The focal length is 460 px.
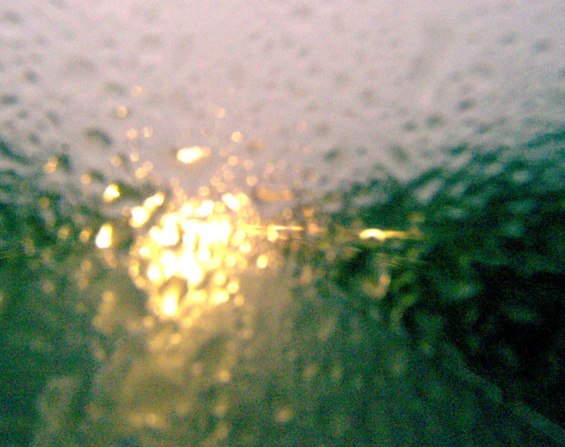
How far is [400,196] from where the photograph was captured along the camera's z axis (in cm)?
5355

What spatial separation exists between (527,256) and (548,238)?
29.8m

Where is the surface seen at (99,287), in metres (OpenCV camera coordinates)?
(-5.26, 1.81, 12.43)

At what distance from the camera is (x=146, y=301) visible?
391 inches

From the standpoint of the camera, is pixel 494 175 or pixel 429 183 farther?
pixel 429 183

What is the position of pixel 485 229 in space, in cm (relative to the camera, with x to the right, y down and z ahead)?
(1406, 46, 3456)

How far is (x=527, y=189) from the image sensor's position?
38686mm

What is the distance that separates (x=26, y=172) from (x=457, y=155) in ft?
143

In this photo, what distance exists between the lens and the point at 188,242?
30.6 metres

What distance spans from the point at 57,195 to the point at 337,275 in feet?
91.0

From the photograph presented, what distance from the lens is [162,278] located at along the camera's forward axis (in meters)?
13.9

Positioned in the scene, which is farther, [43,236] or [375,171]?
[375,171]

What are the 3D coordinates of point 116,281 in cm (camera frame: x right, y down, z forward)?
(-525, 182, 1373)

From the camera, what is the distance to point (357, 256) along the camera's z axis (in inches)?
488

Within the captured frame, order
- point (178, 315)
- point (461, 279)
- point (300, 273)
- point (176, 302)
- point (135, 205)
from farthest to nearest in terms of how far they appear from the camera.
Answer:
point (135, 205) → point (300, 273) → point (176, 302) → point (178, 315) → point (461, 279)

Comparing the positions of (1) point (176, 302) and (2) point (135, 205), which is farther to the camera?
(2) point (135, 205)

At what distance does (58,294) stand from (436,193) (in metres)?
45.2

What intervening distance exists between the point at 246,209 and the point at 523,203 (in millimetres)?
38532

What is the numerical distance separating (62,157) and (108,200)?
2241 centimetres

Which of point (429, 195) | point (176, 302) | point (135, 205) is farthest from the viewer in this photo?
point (135, 205)

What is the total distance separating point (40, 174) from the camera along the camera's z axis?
29.4m

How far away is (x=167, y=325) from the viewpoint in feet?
24.6

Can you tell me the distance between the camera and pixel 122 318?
8129mm
